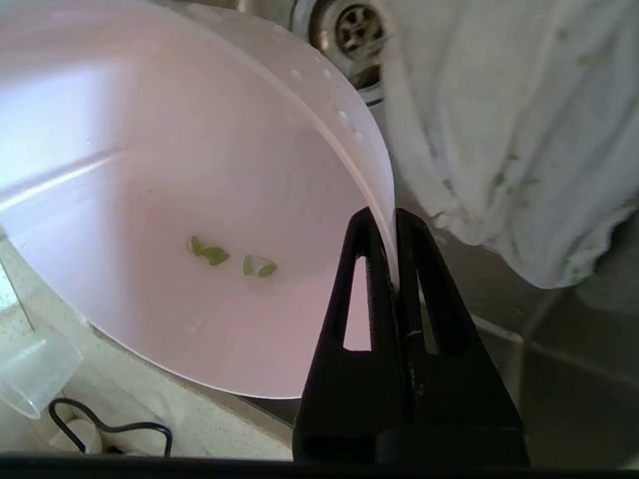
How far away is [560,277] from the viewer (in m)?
0.372

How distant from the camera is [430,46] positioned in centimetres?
32.3

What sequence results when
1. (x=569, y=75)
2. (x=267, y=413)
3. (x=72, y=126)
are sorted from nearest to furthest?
1. (x=72, y=126)
2. (x=569, y=75)
3. (x=267, y=413)

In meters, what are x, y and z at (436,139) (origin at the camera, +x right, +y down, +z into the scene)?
(0.099, -0.084, 0.356)

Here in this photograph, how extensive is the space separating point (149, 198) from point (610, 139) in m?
0.305

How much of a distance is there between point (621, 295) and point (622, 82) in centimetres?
14.7

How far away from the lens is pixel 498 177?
0.347m

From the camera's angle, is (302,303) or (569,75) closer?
(302,303)

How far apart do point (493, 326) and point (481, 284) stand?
0.182 feet

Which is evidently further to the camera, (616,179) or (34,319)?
(34,319)

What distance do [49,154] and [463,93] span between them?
27.6 cm

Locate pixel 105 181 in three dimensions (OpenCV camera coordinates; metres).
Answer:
(-0.092, -0.025, 0.190)

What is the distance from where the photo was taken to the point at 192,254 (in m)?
0.211

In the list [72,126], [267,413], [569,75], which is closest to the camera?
[72,126]

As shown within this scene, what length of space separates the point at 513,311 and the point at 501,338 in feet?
0.124

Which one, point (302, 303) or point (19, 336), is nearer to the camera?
point (302, 303)

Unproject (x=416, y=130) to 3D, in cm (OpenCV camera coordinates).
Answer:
(8.3, -9.3, 36.2)

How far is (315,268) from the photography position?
0.197 meters

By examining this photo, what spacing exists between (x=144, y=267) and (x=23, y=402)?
0.340m

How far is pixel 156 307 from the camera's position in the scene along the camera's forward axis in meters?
0.202

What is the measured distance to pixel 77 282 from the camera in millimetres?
187

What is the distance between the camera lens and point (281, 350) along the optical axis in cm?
19.1

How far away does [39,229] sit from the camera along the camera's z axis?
0.176 metres
